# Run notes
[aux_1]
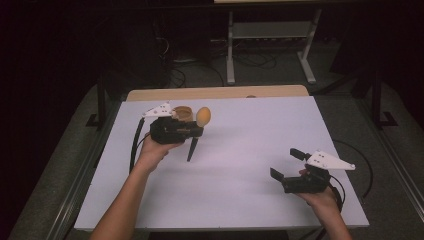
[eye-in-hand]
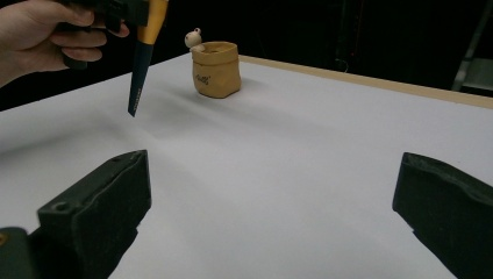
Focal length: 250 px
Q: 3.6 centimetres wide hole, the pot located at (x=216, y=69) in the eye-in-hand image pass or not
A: no
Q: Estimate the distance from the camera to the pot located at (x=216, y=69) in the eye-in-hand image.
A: Close to 40.3 centimetres.
